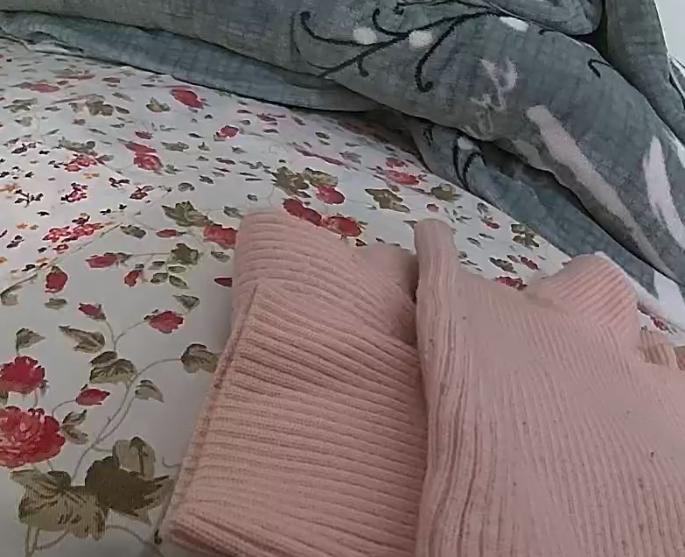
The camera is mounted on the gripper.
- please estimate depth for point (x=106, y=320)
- 148 millimetres
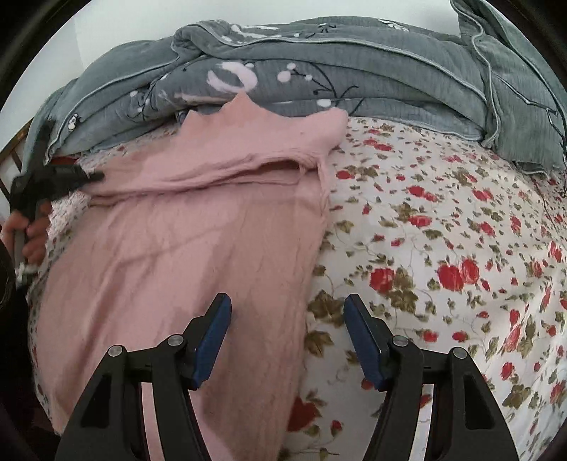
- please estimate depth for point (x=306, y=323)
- 116 millimetres
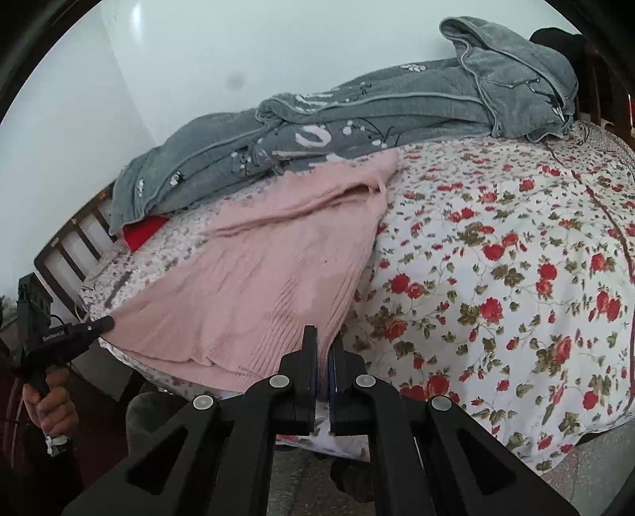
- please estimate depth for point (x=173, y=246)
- 606 millimetres
